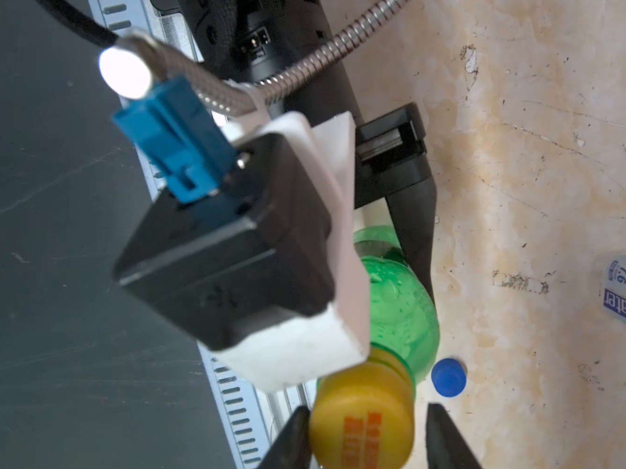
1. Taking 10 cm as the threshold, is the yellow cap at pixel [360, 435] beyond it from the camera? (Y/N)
N.
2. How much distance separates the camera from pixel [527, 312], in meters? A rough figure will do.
Around 0.27 m.
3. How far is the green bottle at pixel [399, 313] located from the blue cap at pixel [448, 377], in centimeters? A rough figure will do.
Around 22 cm.
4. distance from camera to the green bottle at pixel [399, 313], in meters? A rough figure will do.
Around 0.12 m.
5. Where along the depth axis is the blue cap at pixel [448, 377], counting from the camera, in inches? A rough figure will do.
Around 11 in.
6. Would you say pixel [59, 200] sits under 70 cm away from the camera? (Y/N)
Y.
